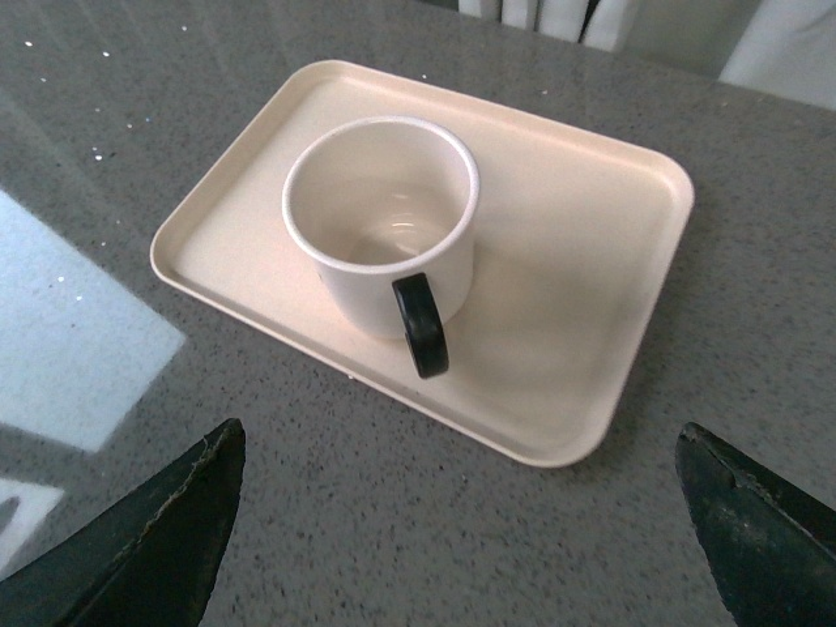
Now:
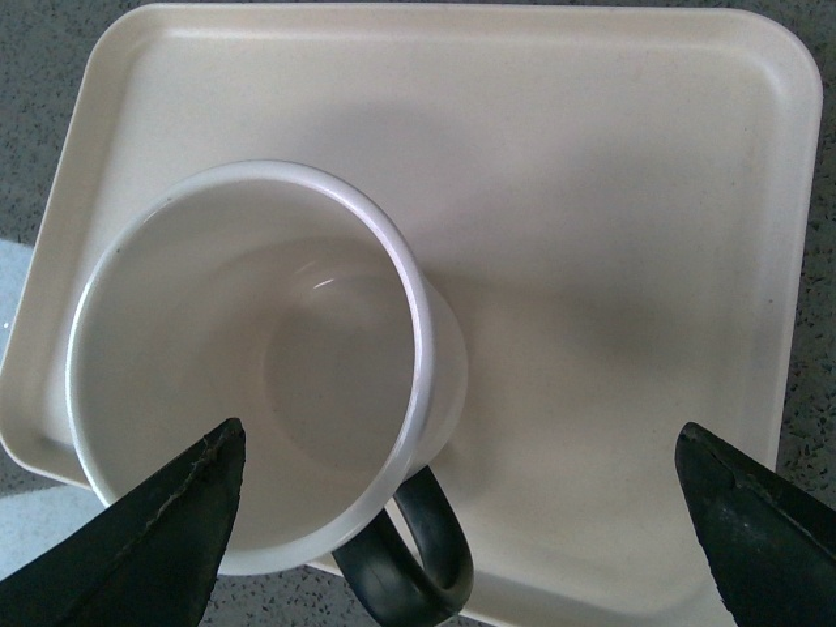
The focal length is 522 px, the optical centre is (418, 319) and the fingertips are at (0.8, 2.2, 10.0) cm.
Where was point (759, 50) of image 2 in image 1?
[669, 177]
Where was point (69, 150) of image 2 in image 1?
[261, 117]
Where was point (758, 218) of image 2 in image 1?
[650, 256]
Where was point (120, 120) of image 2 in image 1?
[294, 113]
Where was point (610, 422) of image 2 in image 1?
[544, 339]
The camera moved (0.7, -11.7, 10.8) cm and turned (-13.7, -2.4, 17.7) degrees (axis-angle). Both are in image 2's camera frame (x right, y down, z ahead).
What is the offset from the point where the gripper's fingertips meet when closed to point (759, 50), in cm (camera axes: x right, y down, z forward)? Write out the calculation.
Match in image 1: (669, 177)
Lens distortion: small
With the camera's turn undone = (669, 177) rotated by (13.7, 2.4, -17.7) degrees = (645, -60)
Disparity in x = 645 - 759 = -114 px
Pixels from centre = 645 - 418 = 227 px
Depth = (focal length · move right - pixels from centre · move ahead) / disparity = (522 · 0.7 - 227 · 10.8) / (-114) = (365.4 - 2451.6) / (-114) = -2086.2 / (-114) = 18.3 cm
Right of the camera ≈ 12.2 cm
Down from the camera ≈ -9.6 cm
Offset = (right, down, depth) - fingertips = (12.2, -9.6, 18.3) - (0.8, 2.2, 10.0) = (11.4, -11.8, 8.3) cm
If I closed now, would that point be between the fingertips? no
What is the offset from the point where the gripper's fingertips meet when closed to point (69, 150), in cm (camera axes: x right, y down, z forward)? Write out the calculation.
Match in image 1: (261, 117)
Lens distortion: small
With the camera's turn undone = (261, 117) rotated by (13.7, 2.4, -17.7) degrees = (187, 26)
Disparity in y = 26 - 150 = -124 px
Pixels from centre = 26 - 319 = -293 px
Depth = (focal length · move down - pixels from centre · move ahead) / disparity = (522 · (-11.7) - (-293) · 10.8) / (-124) = (-6107.4 - (-3164.4)) / (-124) = -2943 / (-124) = 23.7 cm
Right of the camera ≈ -16.0 cm
Down from the camera ≈ -7.8 cm
Offset = (right, down, depth) - fingertips = (-16.0, -7.8, 23.7) - (0.8, 2.2, 10.0) = (-16.8, -10.0, 13.7) cm
If I closed now, would that point be between the fingertips? no
